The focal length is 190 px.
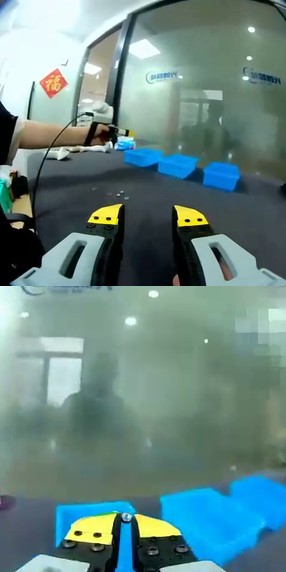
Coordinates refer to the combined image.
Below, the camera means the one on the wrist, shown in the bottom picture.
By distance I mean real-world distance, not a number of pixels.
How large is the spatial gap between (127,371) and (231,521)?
1.190ft

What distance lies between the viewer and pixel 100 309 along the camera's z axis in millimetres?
361

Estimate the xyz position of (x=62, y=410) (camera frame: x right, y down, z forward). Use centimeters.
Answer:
(-16.7, -4.0, 36.2)

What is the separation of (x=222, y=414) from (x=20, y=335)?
56.4cm

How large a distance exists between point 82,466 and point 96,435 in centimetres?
7.6

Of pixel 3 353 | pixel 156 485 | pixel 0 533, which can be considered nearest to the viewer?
pixel 0 533

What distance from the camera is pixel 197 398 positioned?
1.566 ft

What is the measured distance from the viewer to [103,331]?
371 millimetres

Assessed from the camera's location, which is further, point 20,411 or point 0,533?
point 20,411

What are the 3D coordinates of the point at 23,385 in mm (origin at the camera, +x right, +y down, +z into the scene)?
(-246, -94, 325)

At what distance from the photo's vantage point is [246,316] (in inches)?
20.89

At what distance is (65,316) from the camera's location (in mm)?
335

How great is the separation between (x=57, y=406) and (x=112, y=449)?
154 mm

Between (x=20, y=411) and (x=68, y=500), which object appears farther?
(x=68, y=500)

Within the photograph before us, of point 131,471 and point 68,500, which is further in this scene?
point 131,471

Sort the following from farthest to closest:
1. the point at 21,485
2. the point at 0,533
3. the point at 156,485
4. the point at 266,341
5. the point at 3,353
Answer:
the point at 266,341 > the point at 156,485 > the point at 21,485 > the point at 3,353 > the point at 0,533

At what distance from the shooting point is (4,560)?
0.497ft

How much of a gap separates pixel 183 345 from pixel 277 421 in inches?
21.10

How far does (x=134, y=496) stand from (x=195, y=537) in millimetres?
222

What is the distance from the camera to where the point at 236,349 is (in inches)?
20.39

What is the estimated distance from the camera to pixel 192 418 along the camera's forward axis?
0.478 meters

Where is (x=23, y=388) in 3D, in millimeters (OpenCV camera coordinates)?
(-246, -86, 326)

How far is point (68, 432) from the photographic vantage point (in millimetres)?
371
